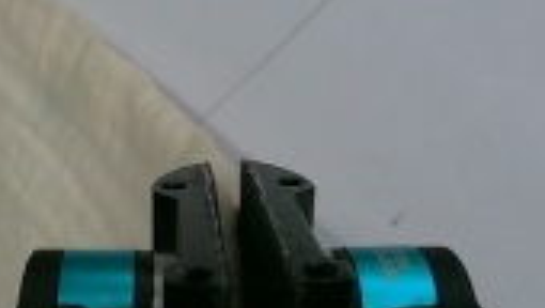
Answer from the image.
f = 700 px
> How far does the camera sit from the surface at <110, 97>? No need to be exact.
0.18 m.
> Estimate how far from the lens the surface at <158, 277> is. No need to be exact.
0.08 m.
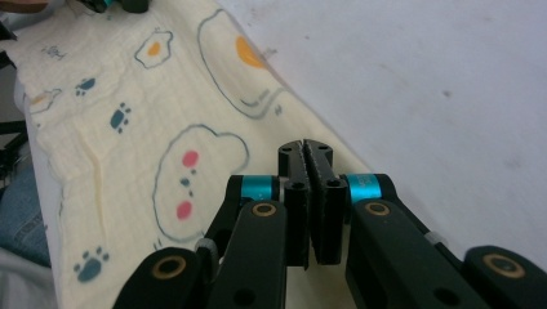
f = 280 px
> How far does the camera sit from the surface at <512, 121>? No need to be exact.
0.09 m.
> Estimate how far from the lens the surface at <502, 66> is. No need to be exact.
0.10 m.
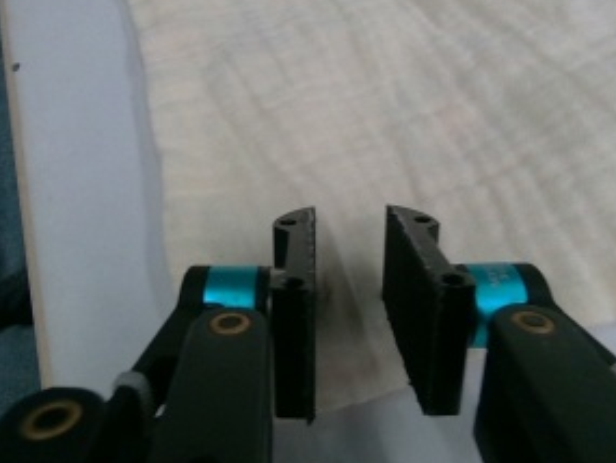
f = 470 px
> How far does the camera sit from the surface at <409, 334>? No need to be exact.
0.08 m.
> Estimate how far from the lens the surface at <547, 115> is. No need to be exact.
0.12 m.
